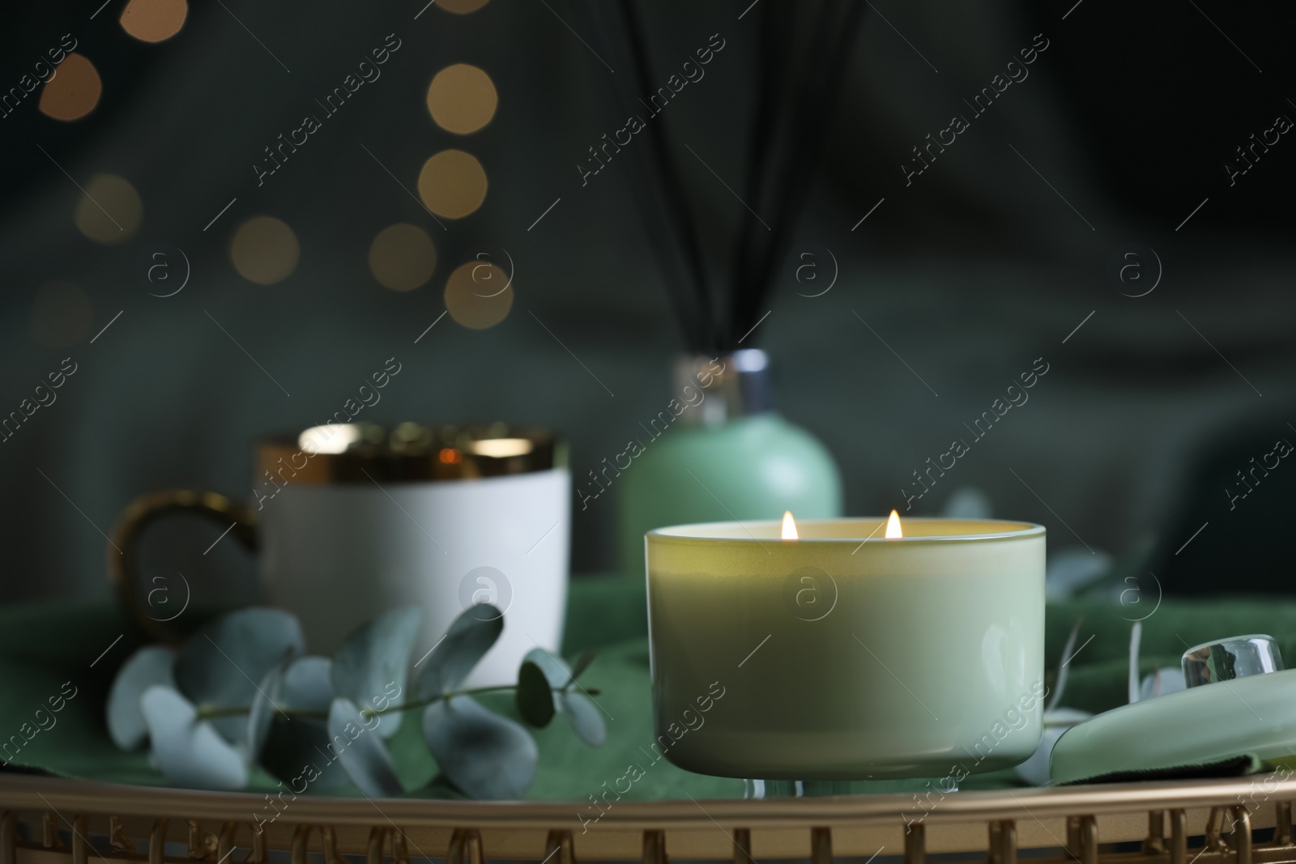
the green reed diffuser bottle at pixel [722, 457] depth value (metres):
0.658
the gold cup handle at pixel [153, 514] est. width (metres):
0.042
the green reed diffuser bottle at pixel [722, 457] width, estimated (metres):
0.068
